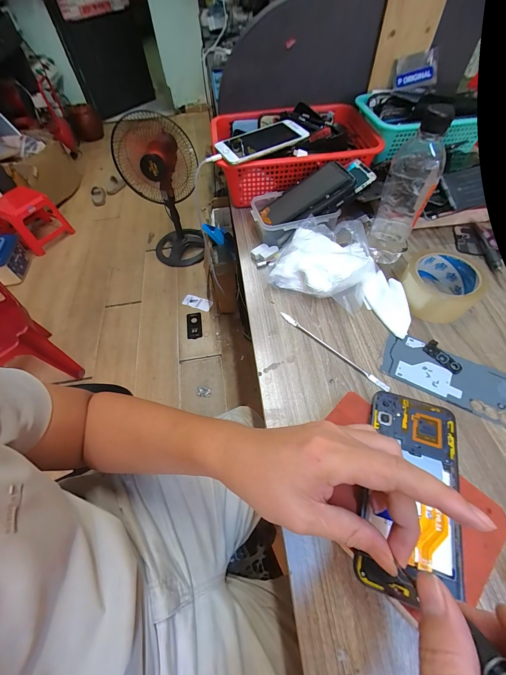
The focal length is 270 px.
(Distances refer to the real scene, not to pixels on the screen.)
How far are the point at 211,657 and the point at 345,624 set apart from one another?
20.5 cm

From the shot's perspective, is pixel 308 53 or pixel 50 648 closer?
pixel 50 648

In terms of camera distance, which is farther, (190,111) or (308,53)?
(190,111)

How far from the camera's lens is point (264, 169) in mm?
461

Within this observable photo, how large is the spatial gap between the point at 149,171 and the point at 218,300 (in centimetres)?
58.9

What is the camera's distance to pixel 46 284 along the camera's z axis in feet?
4.76

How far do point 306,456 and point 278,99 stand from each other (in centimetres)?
70.3

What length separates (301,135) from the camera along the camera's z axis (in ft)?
1.54

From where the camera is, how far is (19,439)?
0.796ft

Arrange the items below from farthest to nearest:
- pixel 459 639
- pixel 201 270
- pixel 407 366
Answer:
pixel 201 270
pixel 407 366
pixel 459 639

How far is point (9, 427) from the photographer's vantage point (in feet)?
0.78

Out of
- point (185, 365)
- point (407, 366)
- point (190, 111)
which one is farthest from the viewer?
point (190, 111)

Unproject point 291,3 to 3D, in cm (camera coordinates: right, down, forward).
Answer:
(6.2, -53.1, 43.2)

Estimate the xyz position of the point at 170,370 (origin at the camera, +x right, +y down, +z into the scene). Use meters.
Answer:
(-0.359, 0.146, 1.185)

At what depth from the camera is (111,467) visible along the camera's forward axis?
0.33 m

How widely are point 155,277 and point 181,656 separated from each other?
1446 millimetres

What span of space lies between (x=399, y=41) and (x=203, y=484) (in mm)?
828

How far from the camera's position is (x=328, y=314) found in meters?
0.39

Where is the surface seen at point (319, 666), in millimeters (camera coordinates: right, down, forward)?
(52, 256, 211)

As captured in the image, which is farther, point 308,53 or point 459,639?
point 308,53

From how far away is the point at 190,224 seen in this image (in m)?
1.77

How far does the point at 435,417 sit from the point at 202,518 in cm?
33.5

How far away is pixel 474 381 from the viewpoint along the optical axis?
1.077ft
